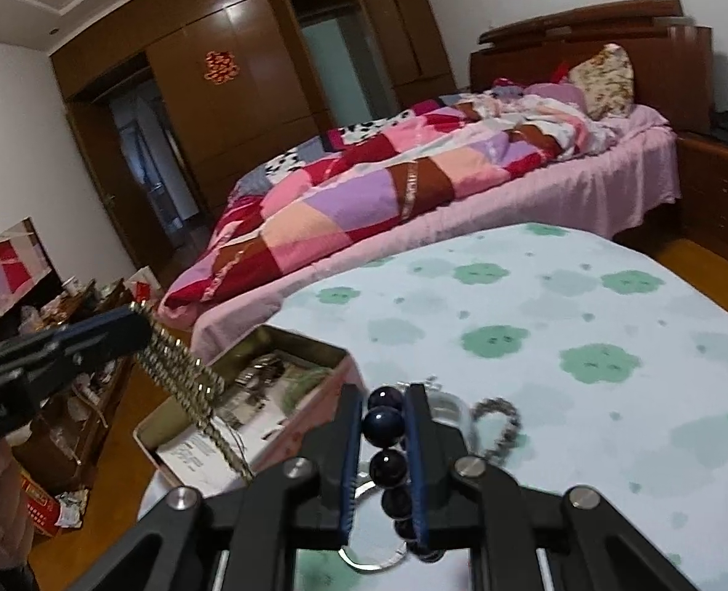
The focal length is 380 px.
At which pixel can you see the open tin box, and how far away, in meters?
(304,345), 0.399 meters

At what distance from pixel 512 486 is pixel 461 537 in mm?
15

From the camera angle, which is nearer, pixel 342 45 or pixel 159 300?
pixel 159 300

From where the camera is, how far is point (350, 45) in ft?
11.448

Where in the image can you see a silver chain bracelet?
[498, 422]

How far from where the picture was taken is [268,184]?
1.784 meters

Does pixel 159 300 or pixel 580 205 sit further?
pixel 159 300

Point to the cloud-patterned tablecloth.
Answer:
(575, 311)

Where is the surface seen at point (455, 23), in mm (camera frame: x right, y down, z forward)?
(809, -2510, 2727)

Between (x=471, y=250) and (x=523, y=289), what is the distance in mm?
122

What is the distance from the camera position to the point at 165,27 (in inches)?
95.21

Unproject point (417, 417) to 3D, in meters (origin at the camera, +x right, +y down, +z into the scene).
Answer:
(0.015, 0.034, 0.099)

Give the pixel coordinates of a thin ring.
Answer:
(372,557)

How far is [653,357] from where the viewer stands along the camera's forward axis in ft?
0.811

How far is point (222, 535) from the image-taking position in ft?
0.212

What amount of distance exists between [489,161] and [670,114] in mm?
974

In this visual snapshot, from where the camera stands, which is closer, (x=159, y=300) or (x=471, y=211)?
(x=471, y=211)

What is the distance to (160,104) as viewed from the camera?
3698 millimetres

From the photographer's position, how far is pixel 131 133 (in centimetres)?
363.9

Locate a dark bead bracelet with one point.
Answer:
[381, 425]

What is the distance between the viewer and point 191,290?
3.371 ft

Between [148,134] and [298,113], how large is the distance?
2.229m
